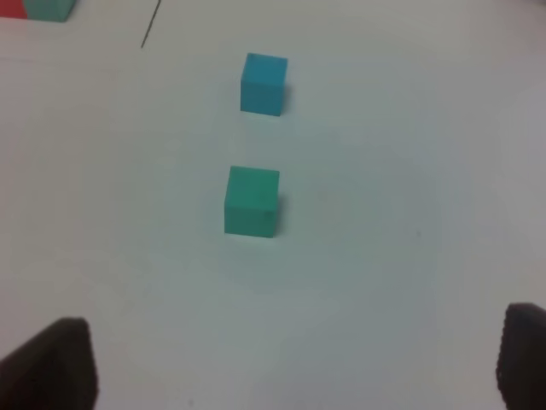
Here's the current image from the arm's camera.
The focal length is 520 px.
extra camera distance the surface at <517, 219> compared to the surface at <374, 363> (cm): 9.3
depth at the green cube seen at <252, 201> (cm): 39.7
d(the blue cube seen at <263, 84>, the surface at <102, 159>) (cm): 15.9
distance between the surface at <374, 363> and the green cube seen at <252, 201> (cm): 14.7
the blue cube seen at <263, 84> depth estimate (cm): 48.2
